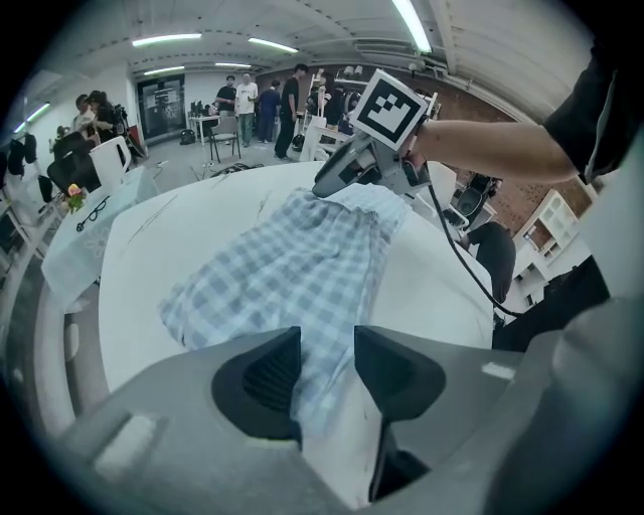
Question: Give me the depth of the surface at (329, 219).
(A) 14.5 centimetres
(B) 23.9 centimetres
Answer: B

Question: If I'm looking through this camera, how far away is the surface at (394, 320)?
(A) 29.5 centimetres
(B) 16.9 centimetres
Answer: B

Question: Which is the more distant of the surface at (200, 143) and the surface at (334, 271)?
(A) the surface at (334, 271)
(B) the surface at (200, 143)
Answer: B

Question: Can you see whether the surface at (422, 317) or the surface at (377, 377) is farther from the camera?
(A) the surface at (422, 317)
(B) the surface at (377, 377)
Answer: A

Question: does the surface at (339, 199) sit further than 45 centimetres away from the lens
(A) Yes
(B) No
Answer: B

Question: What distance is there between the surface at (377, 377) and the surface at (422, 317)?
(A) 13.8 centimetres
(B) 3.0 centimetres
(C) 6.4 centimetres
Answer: A

